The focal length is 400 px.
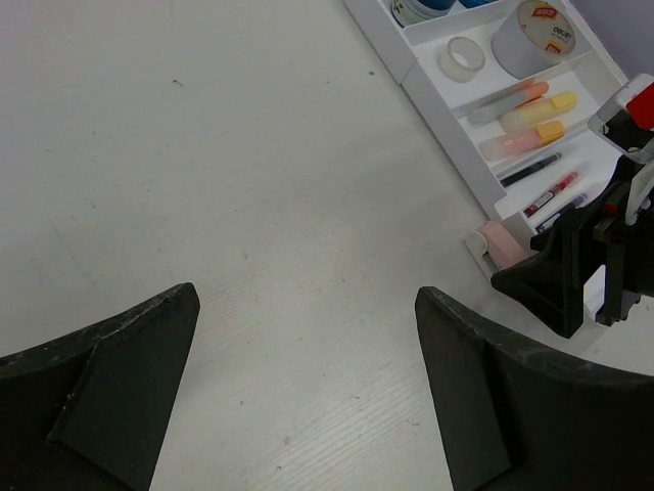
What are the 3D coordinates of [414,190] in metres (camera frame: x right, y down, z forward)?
(0.096, -0.059, 0.407)

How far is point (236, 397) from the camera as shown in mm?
308

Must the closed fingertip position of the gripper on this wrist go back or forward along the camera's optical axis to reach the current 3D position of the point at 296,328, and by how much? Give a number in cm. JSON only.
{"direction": "forward", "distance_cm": 18.7}

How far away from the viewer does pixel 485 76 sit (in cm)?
47.9

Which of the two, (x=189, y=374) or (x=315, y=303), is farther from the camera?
(x=315, y=303)

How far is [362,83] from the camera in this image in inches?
16.93

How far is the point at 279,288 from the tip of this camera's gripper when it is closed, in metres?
0.196

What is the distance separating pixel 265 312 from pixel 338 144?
182 millimetres

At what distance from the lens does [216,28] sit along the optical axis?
402mm

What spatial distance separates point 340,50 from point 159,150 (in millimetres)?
226

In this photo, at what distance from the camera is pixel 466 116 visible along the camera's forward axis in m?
0.446

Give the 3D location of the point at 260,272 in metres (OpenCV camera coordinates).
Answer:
(-0.050, 0.020, 0.342)

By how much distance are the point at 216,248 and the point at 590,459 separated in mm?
309

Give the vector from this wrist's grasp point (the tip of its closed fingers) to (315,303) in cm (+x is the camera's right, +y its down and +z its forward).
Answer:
(0.2, 3.0, 19.7)

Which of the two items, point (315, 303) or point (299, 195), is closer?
point (315, 303)

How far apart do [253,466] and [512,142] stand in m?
0.406

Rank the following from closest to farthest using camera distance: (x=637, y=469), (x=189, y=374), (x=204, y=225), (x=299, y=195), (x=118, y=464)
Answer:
(x=637, y=469)
(x=118, y=464)
(x=189, y=374)
(x=204, y=225)
(x=299, y=195)

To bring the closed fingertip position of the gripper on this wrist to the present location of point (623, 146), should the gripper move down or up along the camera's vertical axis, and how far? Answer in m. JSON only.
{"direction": "up", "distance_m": 0.076}

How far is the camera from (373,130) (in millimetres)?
416

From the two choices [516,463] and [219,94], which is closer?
[516,463]

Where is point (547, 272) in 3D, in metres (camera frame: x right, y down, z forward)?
(0.166, 0.017, 0.290)

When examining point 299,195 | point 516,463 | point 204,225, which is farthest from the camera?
point 299,195

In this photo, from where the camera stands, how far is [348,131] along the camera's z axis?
0.407 meters

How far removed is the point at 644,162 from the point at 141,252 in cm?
34.6

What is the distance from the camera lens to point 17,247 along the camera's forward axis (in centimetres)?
29.8

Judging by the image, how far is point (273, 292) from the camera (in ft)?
1.115

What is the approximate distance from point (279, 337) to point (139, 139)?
20.9 centimetres
